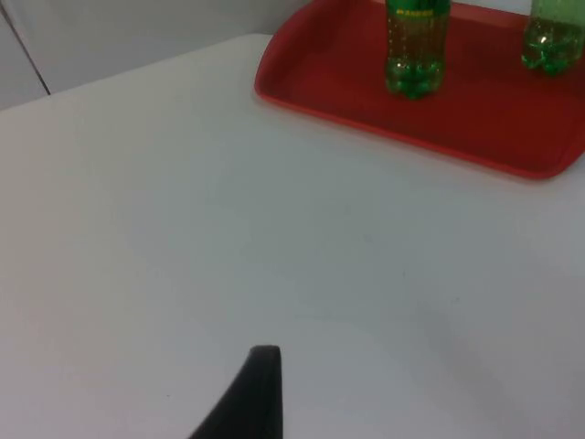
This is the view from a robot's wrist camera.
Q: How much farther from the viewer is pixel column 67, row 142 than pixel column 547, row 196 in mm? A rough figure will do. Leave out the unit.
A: 129
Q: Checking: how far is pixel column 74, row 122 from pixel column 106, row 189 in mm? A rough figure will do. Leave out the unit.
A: 134
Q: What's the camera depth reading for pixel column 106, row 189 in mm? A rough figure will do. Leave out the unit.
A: 583
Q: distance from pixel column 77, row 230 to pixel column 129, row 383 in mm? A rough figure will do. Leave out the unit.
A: 184
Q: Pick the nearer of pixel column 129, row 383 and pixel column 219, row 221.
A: pixel column 129, row 383
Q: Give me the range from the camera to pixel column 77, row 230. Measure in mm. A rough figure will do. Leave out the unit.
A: 551
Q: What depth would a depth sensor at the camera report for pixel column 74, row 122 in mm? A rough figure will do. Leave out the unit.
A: 664
